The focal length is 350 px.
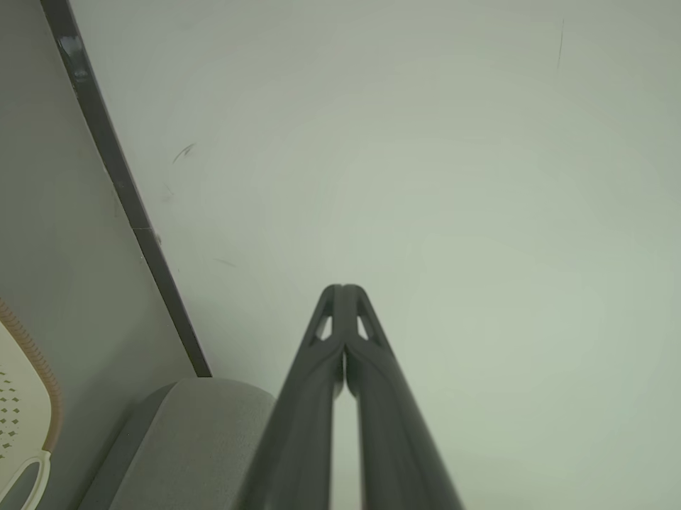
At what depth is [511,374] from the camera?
0.966m

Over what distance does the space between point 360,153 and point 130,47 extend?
0.458 metres

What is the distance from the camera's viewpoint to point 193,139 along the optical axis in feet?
2.281

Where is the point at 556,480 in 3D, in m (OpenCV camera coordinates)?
(0.800, 0.838, 1.182)

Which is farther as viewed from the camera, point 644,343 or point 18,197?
point 644,343

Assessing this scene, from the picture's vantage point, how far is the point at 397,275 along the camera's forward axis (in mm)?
830

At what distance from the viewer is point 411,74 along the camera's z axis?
2.141 ft

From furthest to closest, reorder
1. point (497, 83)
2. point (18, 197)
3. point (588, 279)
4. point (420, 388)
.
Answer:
1. point (420, 388)
2. point (588, 279)
3. point (497, 83)
4. point (18, 197)

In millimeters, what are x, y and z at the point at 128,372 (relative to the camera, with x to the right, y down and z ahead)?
(-500, 277, 796)

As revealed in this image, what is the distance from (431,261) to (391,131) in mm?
311

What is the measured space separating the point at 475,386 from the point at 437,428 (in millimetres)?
207

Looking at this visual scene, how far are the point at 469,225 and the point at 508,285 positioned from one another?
0.651 feet

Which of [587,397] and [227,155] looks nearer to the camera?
[227,155]

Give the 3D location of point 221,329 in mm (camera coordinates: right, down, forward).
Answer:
(-313, 198, 902)

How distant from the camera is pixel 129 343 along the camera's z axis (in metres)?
0.808

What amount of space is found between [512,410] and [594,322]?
14.69 inches

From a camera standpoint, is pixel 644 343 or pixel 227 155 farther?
pixel 644 343

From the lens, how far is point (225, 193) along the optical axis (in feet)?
2.441

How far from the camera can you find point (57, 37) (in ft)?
1.997

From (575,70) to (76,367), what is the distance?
43.59 inches

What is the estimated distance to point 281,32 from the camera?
0.620 metres

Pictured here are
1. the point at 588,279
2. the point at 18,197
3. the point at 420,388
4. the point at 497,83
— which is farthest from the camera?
the point at 420,388

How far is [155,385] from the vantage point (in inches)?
35.45
